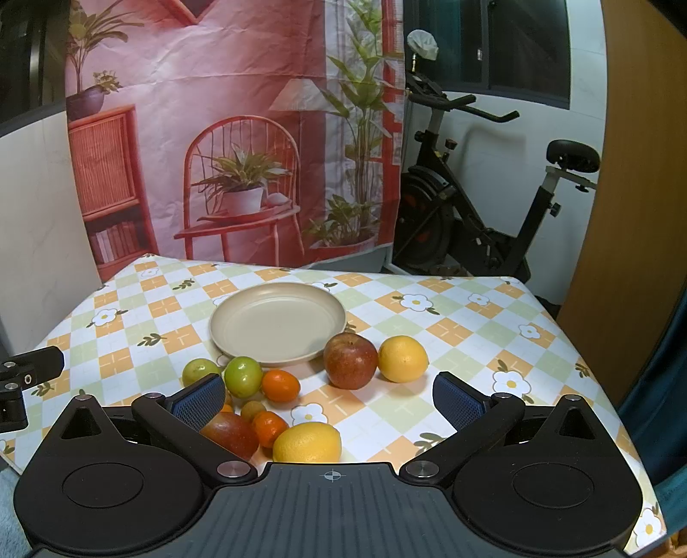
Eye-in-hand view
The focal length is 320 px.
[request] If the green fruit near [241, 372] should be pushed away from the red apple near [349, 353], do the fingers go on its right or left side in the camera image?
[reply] right
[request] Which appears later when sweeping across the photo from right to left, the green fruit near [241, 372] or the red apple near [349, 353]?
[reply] the green fruit
